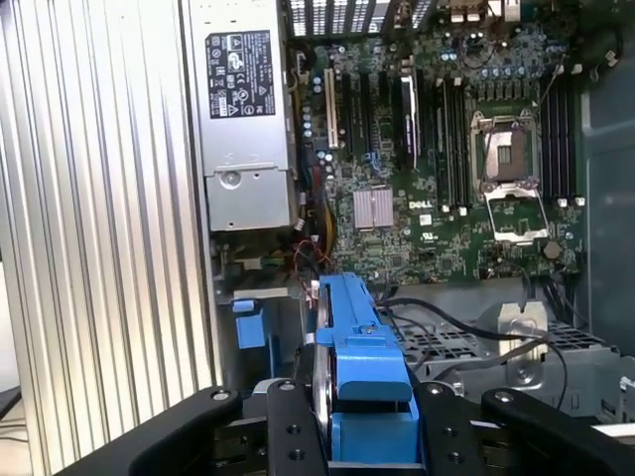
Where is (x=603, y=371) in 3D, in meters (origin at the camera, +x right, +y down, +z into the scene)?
(0.280, 0.125, 0.379)

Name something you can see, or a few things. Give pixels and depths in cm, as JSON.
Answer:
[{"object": "disk", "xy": [362, 381], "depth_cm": 9.6}]

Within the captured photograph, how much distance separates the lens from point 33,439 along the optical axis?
0.499 meters

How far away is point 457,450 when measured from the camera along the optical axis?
7.9cm

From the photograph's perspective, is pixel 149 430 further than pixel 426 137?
No

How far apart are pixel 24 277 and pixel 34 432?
201 mm

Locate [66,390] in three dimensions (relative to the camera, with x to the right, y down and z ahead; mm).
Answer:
(-318, 187, 495)

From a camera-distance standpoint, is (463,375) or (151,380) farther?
(151,380)

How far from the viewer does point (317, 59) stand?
1.458ft

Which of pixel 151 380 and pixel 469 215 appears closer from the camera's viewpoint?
pixel 469 215

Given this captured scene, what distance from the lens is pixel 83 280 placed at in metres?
0.488

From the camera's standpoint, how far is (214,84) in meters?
0.301

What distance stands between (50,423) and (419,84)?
0.615 meters

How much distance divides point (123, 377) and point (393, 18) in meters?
0.524

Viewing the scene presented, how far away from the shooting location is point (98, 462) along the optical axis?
3.03 inches

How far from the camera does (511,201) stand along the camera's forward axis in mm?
456

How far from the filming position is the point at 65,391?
494 millimetres

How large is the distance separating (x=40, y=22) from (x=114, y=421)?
1.622ft
